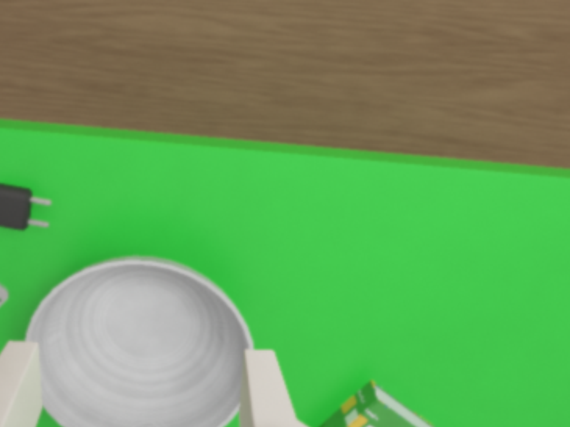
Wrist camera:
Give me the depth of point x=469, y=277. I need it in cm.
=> Looks like 49.8 cm.
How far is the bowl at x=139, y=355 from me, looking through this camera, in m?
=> Close to 0.488 m.
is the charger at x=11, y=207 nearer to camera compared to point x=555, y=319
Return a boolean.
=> true
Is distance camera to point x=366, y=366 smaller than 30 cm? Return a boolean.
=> false
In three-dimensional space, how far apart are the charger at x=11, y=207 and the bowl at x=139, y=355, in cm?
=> Around 17.0 cm, point to point.
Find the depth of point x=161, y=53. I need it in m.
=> Its depth is about 1.072 m.
